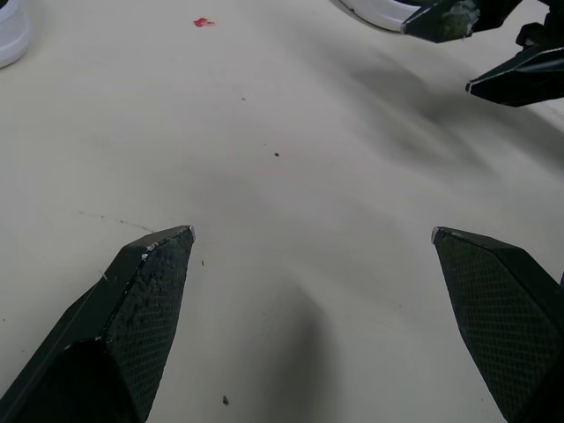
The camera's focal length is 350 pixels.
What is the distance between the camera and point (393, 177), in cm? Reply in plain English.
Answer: The estimated depth of point (393, 177) from the camera is 19.0 cm.
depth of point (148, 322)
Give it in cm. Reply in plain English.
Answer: In camera coordinates, point (148, 322) has a depth of 7.0 cm.
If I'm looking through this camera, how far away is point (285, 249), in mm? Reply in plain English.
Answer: The camera sees point (285, 249) at a depth of 144 mm.
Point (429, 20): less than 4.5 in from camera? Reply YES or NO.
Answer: NO
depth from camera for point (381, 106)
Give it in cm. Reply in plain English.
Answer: Point (381, 106) sits 22.9 cm from the camera.
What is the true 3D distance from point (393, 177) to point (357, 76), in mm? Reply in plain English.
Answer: The vector from point (393, 177) to point (357, 76) has a length of 95 mm.
